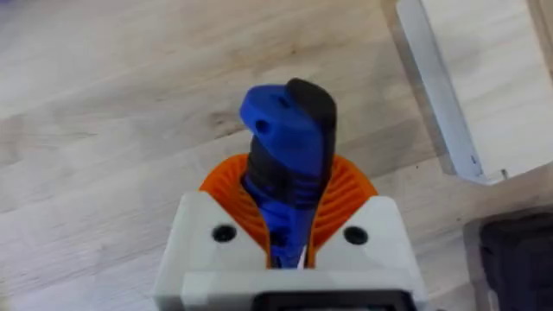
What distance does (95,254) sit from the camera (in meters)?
0.34

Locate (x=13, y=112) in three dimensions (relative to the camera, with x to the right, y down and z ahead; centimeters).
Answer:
(-27.7, -4.0, 32.8)

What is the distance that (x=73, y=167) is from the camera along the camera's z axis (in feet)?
1.09

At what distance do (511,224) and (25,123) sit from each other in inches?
19.97

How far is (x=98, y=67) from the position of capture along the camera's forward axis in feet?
1.06

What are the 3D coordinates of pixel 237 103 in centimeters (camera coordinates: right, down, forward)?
(-4.4, -4.9, 32.1)

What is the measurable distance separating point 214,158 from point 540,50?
0.33 m

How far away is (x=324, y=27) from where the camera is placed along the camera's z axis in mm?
315

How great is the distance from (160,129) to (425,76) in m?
0.27

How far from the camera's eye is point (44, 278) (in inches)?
13.40

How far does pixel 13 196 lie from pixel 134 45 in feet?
0.68

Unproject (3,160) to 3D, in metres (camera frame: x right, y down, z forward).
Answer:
(-0.291, 0.010, 0.332)

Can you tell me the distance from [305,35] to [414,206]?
208mm

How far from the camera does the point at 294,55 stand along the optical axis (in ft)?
1.04

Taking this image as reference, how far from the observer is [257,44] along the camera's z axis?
318 mm

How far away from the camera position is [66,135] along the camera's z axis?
0.33m

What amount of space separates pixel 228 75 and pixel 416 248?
265 millimetres

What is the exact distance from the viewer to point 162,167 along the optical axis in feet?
1.08
